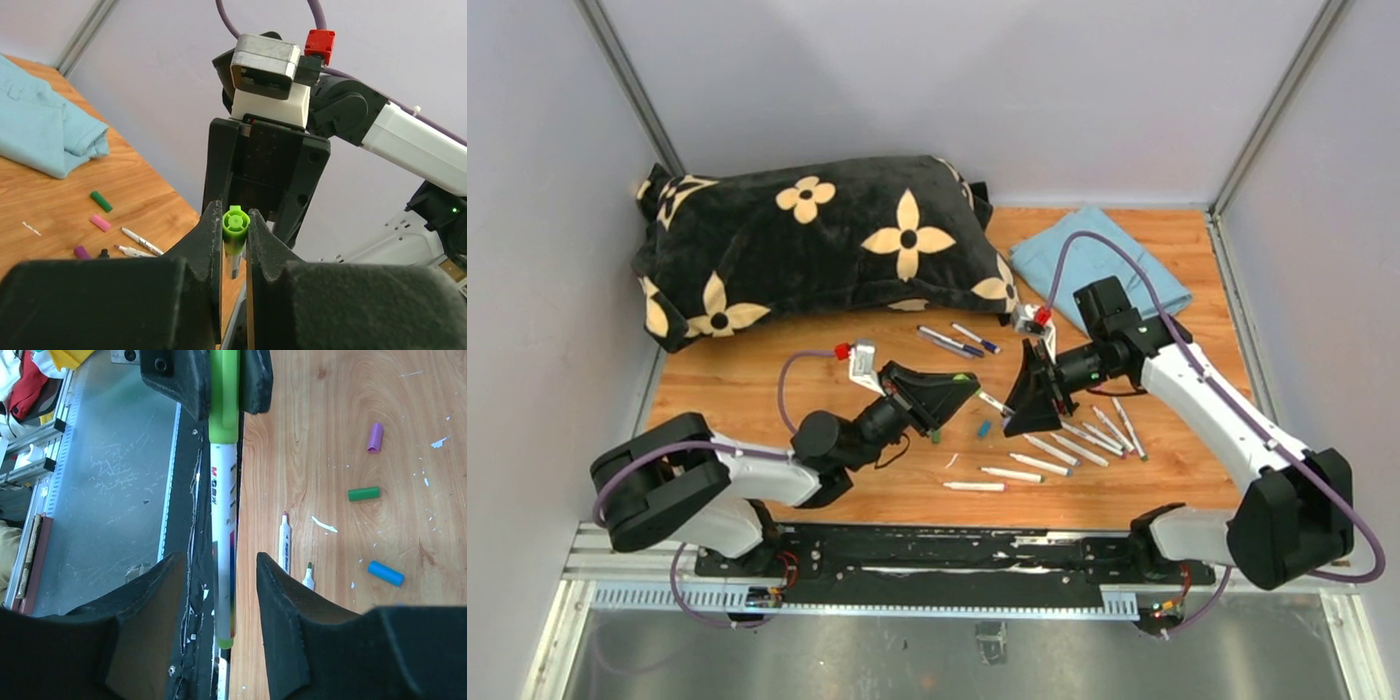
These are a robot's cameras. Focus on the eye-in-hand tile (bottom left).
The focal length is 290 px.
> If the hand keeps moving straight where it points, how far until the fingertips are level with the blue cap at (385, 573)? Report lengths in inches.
About 2.2 in.
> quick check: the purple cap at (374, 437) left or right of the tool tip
From what I can see, right.
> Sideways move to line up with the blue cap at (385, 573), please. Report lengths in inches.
Probably 6.0 in right.
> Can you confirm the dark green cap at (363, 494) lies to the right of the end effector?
yes
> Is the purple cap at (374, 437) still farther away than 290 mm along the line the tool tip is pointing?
no
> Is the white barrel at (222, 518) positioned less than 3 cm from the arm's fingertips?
no
